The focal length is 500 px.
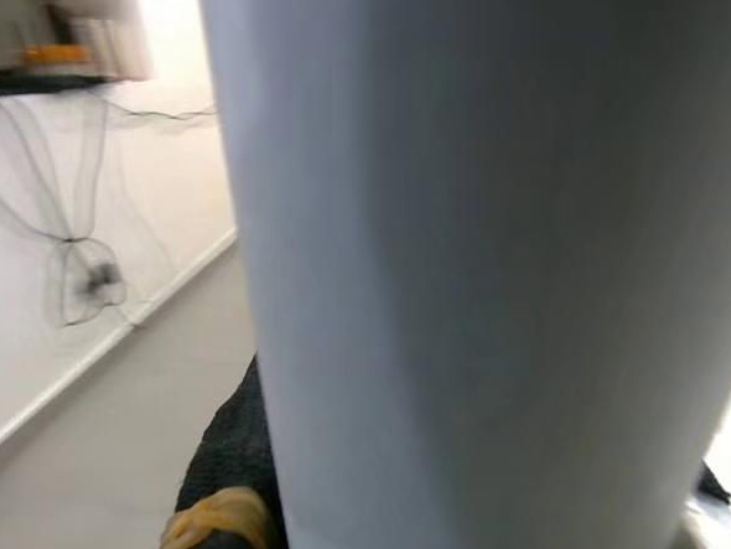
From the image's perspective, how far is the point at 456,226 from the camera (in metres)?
0.045

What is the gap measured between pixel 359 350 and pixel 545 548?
0.036 meters

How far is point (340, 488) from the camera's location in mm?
62

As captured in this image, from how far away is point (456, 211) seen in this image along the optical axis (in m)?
0.045

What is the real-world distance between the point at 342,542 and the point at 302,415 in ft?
0.063

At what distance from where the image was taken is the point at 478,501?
5.8cm

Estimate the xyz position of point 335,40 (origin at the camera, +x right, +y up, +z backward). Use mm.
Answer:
(-3, 20, -42)

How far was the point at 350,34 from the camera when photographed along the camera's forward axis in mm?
42

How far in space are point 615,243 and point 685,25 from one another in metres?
0.018

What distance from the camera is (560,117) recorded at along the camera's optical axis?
0.133 feet

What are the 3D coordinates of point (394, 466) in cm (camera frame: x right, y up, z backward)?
(0.3, -2.2, -5.8)

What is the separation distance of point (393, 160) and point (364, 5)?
13mm

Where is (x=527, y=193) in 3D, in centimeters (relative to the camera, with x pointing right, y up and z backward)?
(1.4, 0.7, -4.3)

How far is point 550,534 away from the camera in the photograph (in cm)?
6.1

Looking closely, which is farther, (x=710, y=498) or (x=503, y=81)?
(x=710, y=498)

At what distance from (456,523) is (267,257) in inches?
1.54

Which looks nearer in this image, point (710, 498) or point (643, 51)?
point (643, 51)

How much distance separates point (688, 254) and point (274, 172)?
39mm

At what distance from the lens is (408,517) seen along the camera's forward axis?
2.41 inches

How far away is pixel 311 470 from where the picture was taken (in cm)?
6.3
